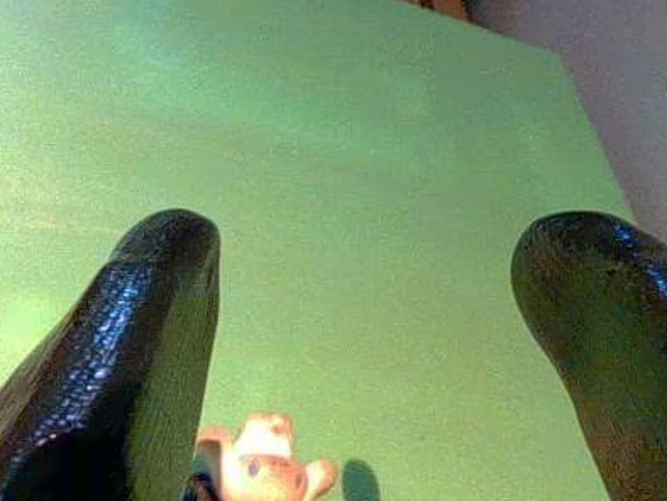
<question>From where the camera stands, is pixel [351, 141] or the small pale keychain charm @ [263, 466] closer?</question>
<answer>It's the small pale keychain charm @ [263, 466].</answer>
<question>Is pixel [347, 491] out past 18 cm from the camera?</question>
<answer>yes</answer>
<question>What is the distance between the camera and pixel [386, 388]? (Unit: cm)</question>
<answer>Maybe 27.7 cm.</answer>
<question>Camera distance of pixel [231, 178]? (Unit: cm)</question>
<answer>Pixel [231, 178] sits about 33.1 cm away.</answer>
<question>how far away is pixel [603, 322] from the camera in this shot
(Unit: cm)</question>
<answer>8.2 cm, roughly.</answer>
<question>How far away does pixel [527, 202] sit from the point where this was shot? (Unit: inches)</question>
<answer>Close to 16.1 in.</answer>
